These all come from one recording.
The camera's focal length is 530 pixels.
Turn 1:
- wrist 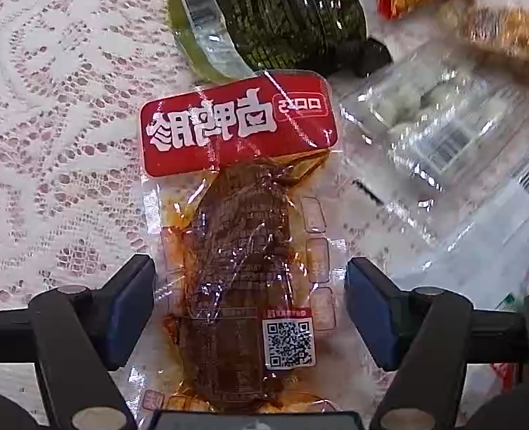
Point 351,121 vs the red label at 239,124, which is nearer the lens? The red label at 239,124
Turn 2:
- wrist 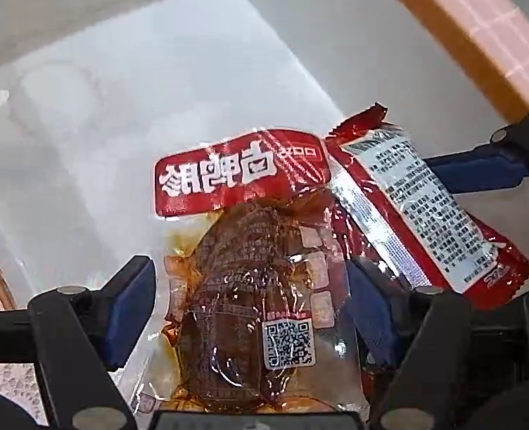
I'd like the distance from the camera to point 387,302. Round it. 11 cm
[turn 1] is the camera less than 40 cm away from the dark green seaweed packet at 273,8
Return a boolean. True
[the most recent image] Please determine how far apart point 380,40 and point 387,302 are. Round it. 19 cm
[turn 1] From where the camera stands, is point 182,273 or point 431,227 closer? Point 182,273
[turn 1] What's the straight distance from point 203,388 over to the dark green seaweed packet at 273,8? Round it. 15 cm
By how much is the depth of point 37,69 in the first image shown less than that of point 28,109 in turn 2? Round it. 8 cm
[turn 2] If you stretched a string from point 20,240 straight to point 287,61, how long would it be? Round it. 20 cm
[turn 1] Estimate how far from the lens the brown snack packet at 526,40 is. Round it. 21 cm
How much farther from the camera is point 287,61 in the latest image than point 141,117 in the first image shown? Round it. 15 cm
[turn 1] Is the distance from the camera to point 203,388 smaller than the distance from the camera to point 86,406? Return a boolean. False
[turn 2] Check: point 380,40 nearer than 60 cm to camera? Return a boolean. True
